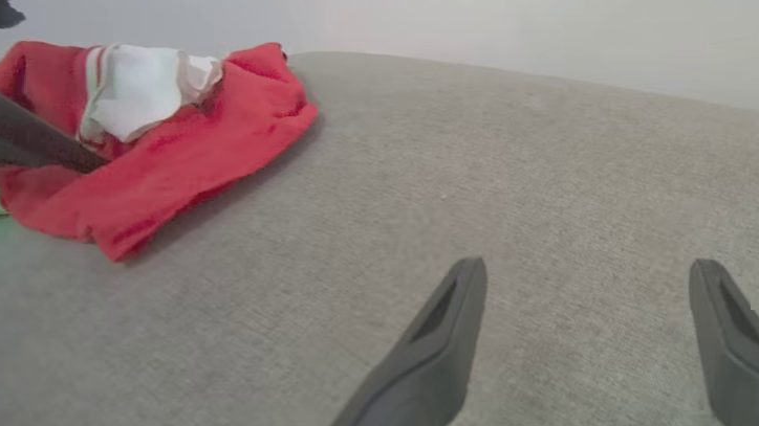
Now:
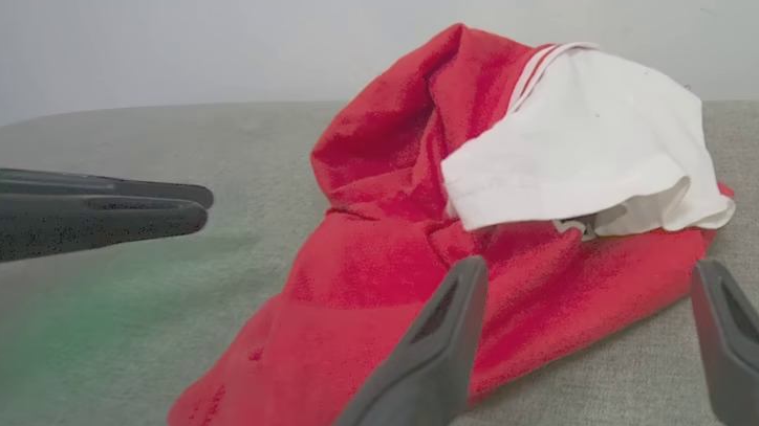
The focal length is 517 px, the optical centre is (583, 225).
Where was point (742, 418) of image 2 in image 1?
on the gripper
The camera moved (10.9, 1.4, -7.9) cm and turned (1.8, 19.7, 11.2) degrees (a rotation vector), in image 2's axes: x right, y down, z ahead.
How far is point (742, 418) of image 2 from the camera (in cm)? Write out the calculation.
In image 1: it moves with the camera, so can't triangulate
Depth by eye ≈ 8.2 cm
